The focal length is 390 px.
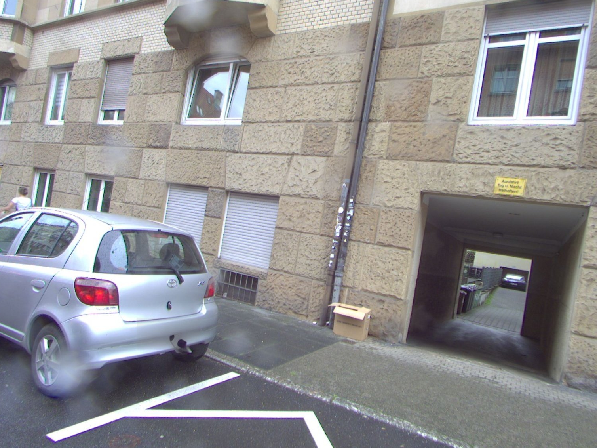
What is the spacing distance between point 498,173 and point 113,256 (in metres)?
5.12

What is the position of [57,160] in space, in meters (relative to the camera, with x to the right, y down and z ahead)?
(-7.23, -1.84, 11.85)

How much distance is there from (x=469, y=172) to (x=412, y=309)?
7.75 feet

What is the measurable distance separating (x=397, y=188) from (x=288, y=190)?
2101 mm

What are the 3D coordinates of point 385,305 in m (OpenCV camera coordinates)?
(1.40, 1.27, 6.25)

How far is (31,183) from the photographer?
12.6 meters

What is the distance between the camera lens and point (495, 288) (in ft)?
91.2

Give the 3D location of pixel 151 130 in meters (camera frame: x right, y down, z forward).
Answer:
(-3.62, -2.22, 9.75)

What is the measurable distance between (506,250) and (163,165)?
11636 mm

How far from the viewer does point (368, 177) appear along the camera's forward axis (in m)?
6.67

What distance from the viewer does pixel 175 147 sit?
9203mm

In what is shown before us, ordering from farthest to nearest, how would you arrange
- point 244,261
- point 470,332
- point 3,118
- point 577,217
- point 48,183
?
point 3,118
point 48,183
point 470,332
point 244,261
point 577,217

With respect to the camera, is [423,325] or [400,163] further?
[423,325]

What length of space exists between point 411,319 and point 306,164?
326 cm

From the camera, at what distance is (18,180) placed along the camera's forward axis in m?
13.0

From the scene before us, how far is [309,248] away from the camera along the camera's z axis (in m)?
7.11

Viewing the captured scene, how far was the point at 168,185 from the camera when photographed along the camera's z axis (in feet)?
30.7

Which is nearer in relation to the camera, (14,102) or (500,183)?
(500,183)

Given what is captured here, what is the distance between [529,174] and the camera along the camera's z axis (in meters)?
5.43

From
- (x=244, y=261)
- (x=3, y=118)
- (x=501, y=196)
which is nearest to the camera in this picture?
(x=501, y=196)

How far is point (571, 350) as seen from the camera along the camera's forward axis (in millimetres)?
4999

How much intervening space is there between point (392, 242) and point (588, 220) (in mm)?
2645
